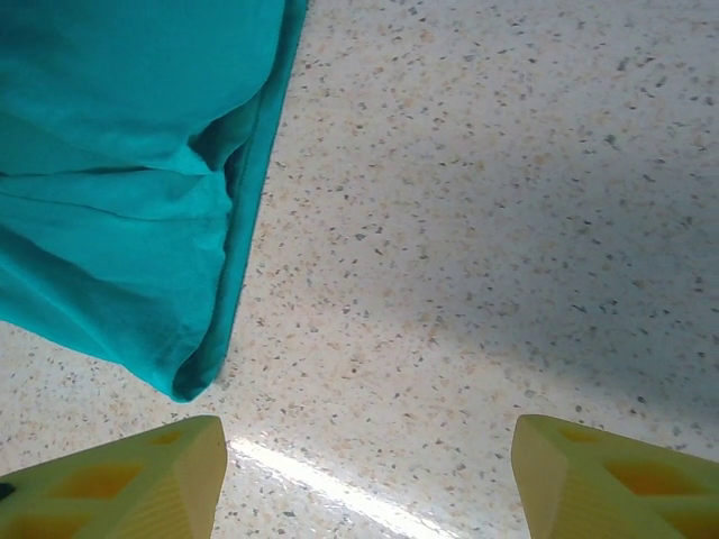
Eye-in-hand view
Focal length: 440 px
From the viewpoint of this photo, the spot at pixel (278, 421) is 21 cm away.
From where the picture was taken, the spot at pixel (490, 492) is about 17 cm away.
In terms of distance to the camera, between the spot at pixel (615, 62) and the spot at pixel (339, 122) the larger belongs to the spot at pixel (339, 122).
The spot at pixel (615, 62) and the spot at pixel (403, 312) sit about 13 cm from each other.
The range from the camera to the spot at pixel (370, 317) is 20 cm.
